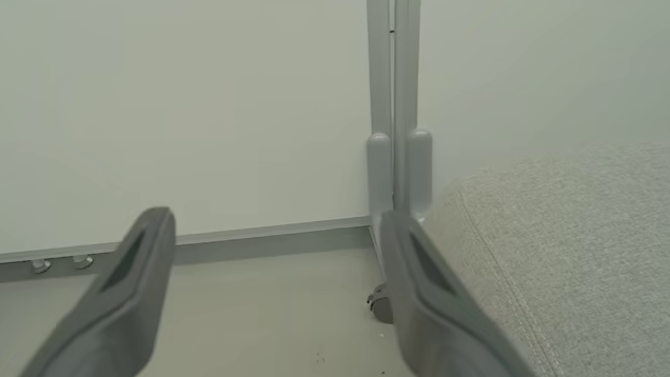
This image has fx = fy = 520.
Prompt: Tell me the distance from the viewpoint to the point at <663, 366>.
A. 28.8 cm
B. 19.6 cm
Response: A

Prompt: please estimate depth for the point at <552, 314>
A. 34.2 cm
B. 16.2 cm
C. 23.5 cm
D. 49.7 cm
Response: A

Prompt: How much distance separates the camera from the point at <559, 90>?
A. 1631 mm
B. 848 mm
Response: B

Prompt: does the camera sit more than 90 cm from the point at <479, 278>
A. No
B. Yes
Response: A

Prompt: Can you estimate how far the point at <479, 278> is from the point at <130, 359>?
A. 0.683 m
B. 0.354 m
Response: B

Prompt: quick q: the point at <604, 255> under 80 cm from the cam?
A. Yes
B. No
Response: A

